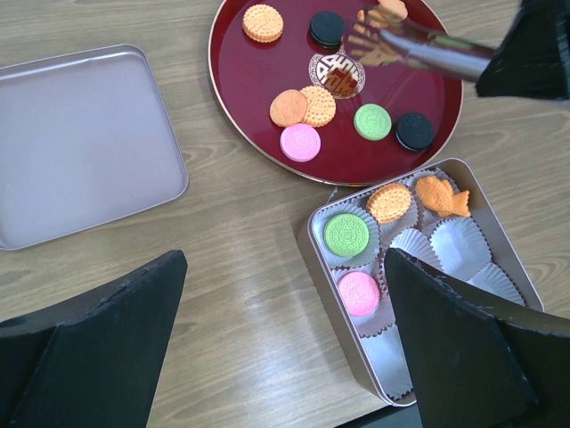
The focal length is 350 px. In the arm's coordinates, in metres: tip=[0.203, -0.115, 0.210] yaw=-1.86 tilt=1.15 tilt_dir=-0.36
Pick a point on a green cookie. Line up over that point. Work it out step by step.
Green cookie: at (347, 235)
Where the gripper would land: (256, 288)
Error right in the image ≈ 0.090 m
Error up in the image ≈ 0.051 m
Image right, in the arm's axes = (cos(yaw), sin(yaw)) = (cos(-1.86), sin(-1.86)) = (-0.285, -0.958)
Image up, in the arm's axes = (-sin(yaw), cos(yaw)) = (0.958, -0.285)
Move = error right × image right + error up × image up = 0.090 × (-0.285, -0.958) + 0.051 × (0.958, -0.285) = (0.023, -0.101) m
New position = tip + move = (0.203, -0.115) + (0.023, -0.101) = (0.226, -0.216) m
Length of the move = √(0.023² + (-0.101)²) = 0.104 m
Lined up before the move (within 0.02 m)? 0.104 ≥ 0.02, so no
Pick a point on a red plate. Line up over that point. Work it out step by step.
Red plate: at (252, 71)
Where the gripper would land: (256, 288)
Error right in the image ≈ -0.009 m
Error up in the image ≈ 0.240 m
Image right, in the arm's axes = (cos(yaw), sin(yaw)) = (cos(-1.86), sin(-1.86)) = (-0.285, -0.958)
Image up, in the arm's axes = (-sin(yaw), cos(yaw)) = (0.958, -0.285)
Move = error right × image right + error up × image up = -0.009 × (-0.285, -0.958) + 0.240 × (0.958, -0.285) = (0.232, -0.060) m
New position = tip + move = (0.203, -0.115) + (0.232, -0.060) = (0.435, -0.175) m
Length of the move = √(0.232² + (-0.060)²) = 0.240 m
Lined up before the move (within 0.02 m)? 0.240 ≥ 0.02, so no
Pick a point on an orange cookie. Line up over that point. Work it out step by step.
Orange cookie: at (262, 20)
Where the gripper would land: (256, 288)
Error right in the image ≈ 0.001 m
Error up in the image ≈ 0.303 m
Image right, in the arm's axes = (cos(yaw), sin(yaw)) = (cos(-1.86), sin(-1.86)) = (-0.285, -0.958)
Image up, in the arm's axes = (-sin(yaw), cos(yaw)) = (0.958, -0.285)
Move = error right × image right + error up × image up = 0.001 × (-0.285, -0.958) + 0.303 × (0.958, -0.285) = (0.290, -0.087) m
New position = tip + move = (0.203, -0.115) + (0.290, -0.087) = (0.493, -0.202) m
Length of the move = √(0.290² + (-0.087)²) = 0.303 m
Lined up before the move (within 0.02 m)? 0.303 ≥ 0.02, so no
